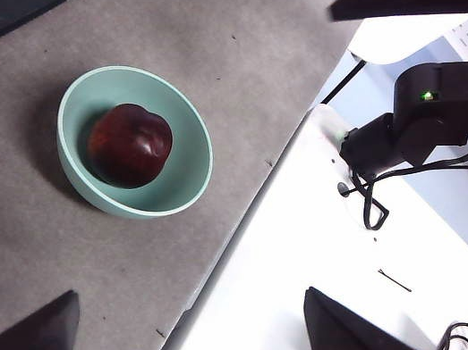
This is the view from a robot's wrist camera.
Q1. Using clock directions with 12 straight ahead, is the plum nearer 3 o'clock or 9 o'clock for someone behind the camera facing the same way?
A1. 9 o'clock

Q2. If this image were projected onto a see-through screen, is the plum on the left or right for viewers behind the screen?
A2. right

